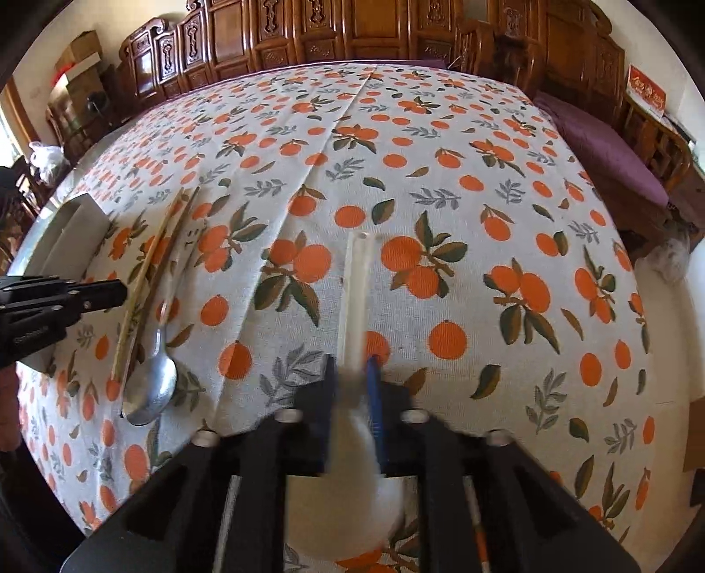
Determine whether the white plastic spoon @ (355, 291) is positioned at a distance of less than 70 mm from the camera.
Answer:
No.
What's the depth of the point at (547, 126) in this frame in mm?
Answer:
Depth: 259 mm.
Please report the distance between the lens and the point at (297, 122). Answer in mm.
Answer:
Roughly 266 mm from the viewpoint.
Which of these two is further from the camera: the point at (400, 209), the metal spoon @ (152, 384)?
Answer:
The point at (400, 209) is more distant.
